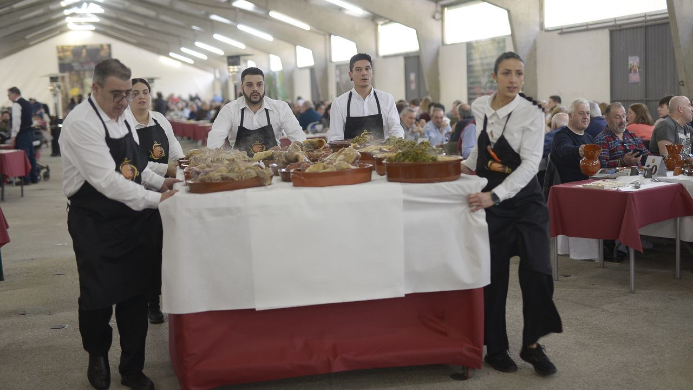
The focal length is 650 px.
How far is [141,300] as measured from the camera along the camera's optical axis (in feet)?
9.75

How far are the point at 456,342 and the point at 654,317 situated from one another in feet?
5.08

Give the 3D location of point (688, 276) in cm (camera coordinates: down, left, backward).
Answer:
(58, -242, -461)

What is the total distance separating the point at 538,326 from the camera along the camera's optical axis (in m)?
2.96

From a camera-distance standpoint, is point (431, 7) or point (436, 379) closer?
point (436, 379)

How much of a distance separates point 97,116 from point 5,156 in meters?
7.39

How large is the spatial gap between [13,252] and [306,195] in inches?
185

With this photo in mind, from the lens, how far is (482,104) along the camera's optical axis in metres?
3.01

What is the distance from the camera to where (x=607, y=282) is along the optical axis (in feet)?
14.9

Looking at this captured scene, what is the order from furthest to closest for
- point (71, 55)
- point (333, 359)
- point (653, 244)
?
point (71, 55)
point (653, 244)
point (333, 359)

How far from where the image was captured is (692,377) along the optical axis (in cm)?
291

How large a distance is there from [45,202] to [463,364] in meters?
8.20

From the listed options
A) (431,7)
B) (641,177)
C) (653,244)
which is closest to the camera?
(641,177)

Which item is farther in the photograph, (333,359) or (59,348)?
(59,348)

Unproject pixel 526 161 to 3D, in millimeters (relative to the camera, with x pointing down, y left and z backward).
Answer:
(-147, -781, -2826)

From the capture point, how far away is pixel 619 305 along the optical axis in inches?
158

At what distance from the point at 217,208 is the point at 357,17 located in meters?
16.5

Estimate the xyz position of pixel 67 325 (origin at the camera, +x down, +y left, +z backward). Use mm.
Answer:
(799, 1701, -3977)

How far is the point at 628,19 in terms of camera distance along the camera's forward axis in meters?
10.3

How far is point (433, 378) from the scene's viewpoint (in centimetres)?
298

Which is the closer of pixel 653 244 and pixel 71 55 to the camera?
pixel 653 244

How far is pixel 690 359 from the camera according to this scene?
312 cm

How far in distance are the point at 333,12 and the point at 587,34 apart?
8.39 m
